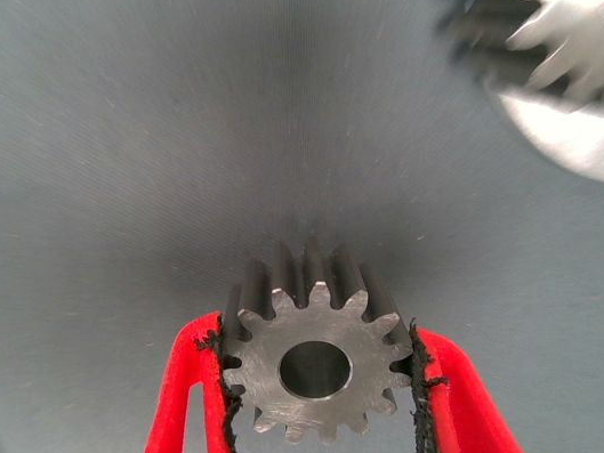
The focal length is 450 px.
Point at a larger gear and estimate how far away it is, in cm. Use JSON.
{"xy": [316, 336], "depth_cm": 8.6}
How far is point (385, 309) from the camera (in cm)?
8.6
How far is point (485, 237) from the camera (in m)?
0.152
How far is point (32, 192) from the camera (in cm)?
12.9
